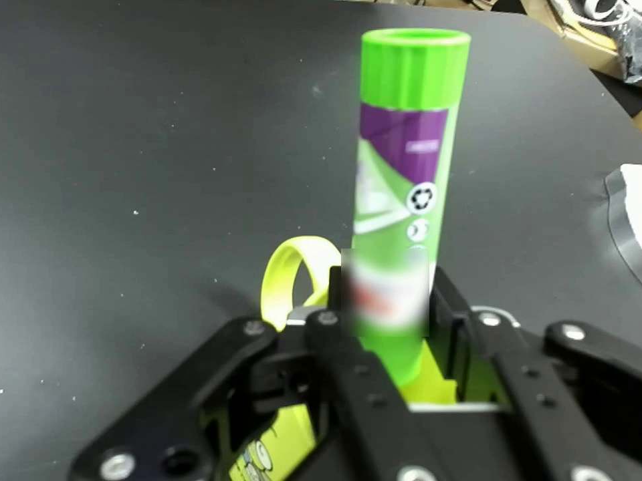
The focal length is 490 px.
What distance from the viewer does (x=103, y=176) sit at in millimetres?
280

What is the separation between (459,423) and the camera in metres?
0.094

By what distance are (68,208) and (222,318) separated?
10.3 centimetres

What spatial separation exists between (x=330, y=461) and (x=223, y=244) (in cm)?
21.6

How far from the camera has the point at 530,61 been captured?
23.27 inches

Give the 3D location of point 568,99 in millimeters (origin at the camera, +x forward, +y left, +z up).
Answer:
(579, -283, 162)

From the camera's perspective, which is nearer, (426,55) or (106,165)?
(426,55)

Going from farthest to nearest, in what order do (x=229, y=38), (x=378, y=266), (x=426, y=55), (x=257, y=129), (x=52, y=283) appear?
(x=229, y=38)
(x=257, y=129)
(x=52, y=283)
(x=378, y=266)
(x=426, y=55)

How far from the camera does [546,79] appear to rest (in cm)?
58.1

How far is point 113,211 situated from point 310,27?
27.4 centimetres

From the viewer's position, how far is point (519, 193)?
439 millimetres

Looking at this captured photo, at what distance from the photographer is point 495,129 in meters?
0.481

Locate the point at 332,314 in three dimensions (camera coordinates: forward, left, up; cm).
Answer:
(12.8, -0.3, -2.0)

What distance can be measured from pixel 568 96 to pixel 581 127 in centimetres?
5.1

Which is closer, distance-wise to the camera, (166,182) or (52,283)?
(52,283)

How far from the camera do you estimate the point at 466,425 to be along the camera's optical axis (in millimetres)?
93

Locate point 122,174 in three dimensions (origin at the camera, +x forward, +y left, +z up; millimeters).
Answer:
(285, 118, 39)

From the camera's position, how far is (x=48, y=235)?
0.814ft

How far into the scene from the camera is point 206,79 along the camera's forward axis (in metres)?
0.358

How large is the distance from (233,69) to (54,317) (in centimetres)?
23.2

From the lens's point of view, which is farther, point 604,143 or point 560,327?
point 604,143

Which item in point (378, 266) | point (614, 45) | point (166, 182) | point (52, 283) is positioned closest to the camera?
point (378, 266)

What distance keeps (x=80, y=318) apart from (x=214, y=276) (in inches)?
2.85
